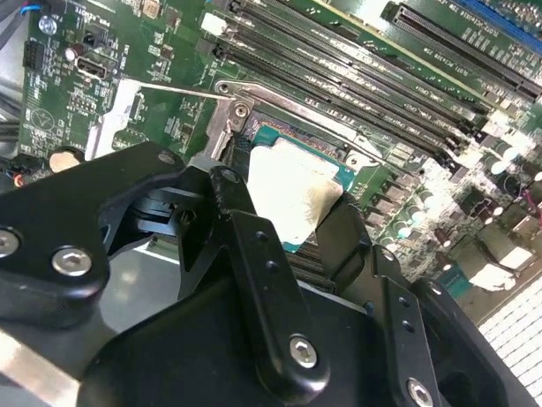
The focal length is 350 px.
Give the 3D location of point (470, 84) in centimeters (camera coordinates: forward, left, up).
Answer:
(18.2, -10.4, 6.2)

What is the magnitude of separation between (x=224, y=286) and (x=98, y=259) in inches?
1.03

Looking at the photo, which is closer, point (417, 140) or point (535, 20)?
point (535, 20)

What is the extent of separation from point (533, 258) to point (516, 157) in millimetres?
62

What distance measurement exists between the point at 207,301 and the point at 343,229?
0.079 m

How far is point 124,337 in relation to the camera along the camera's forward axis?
0.190 feet

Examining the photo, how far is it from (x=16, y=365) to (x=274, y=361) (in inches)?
1.60

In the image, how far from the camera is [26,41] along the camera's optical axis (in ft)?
0.539

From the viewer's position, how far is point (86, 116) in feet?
0.621

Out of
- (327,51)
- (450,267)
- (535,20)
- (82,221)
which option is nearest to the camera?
(82,221)

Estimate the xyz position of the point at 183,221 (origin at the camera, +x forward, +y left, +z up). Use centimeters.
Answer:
(10.7, 2.7, -0.5)

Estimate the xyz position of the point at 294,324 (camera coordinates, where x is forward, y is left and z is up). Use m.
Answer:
(0.066, -0.004, -0.023)

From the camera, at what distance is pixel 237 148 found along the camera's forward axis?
5.18 inches

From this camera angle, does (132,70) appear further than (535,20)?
Yes

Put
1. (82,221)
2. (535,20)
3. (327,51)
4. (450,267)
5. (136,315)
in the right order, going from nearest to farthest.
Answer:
(82,221)
(535,20)
(327,51)
(136,315)
(450,267)

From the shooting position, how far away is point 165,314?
2.54 inches

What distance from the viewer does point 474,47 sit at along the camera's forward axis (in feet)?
0.536

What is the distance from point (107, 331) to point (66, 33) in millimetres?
164

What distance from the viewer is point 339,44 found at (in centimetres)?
16.8

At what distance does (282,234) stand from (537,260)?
167 millimetres

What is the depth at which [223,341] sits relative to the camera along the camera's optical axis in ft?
0.212

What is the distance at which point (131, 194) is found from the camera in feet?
0.279
